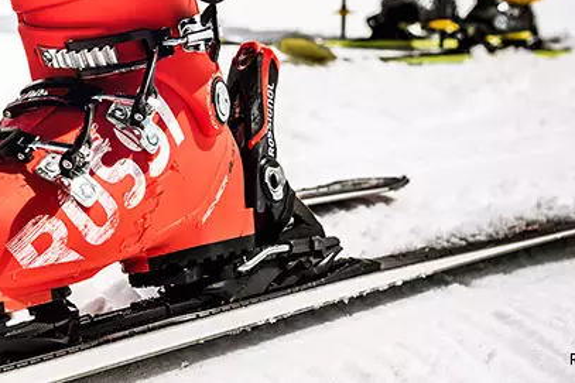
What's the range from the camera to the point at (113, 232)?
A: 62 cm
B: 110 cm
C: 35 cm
B
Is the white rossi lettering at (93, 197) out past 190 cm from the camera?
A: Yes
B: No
B
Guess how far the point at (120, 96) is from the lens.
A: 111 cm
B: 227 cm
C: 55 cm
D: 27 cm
A
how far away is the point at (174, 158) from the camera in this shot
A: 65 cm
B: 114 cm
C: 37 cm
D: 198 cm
B
